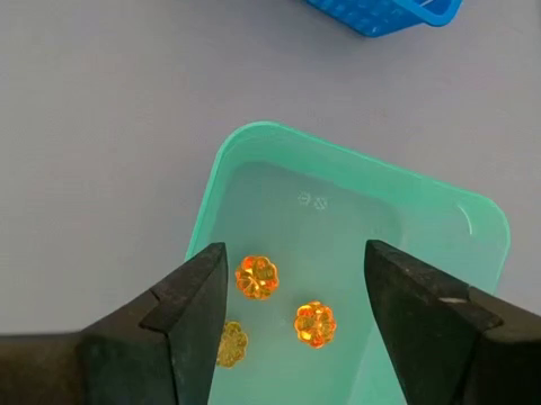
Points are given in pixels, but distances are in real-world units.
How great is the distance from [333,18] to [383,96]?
52 millimetres

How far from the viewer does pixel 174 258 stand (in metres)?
0.195

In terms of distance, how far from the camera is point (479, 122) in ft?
0.726

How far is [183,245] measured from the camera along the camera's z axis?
0.196 meters

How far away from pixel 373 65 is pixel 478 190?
98 millimetres

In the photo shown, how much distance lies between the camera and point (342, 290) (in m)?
0.210

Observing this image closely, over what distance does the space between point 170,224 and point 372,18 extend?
14.7 cm

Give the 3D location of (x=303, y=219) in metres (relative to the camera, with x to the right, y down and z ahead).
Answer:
(0.018, 0.010, 0.205)

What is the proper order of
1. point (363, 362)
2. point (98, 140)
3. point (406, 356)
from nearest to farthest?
1. point (406, 356)
2. point (98, 140)
3. point (363, 362)

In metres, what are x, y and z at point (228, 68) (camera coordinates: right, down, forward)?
(-0.023, -0.073, 0.197)

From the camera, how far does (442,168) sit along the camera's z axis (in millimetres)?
218

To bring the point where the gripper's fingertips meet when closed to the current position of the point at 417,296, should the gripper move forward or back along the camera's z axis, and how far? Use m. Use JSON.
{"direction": "back", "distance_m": 0.033}

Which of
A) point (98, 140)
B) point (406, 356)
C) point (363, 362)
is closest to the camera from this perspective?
point (406, 356)

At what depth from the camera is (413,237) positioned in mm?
212

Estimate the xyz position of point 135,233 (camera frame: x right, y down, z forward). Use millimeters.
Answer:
(-71, 16, 192)

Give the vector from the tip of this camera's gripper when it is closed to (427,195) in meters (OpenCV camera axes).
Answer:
(0.065, -0.022, 0.062)

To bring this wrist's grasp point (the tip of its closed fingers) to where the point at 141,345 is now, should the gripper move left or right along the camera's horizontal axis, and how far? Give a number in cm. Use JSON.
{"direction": "left", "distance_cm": 2.5}

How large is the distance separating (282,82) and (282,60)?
1.2 centimetres

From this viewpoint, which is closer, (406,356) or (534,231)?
(406,356)

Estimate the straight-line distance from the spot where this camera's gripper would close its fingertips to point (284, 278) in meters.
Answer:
0.098

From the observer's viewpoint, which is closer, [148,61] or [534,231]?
[148,61]

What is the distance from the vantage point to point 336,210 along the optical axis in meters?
0.208

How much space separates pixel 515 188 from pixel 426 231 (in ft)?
0.233

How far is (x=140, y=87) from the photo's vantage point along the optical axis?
190mm

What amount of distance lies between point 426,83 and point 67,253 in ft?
0.724

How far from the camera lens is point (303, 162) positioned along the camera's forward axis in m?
0.191
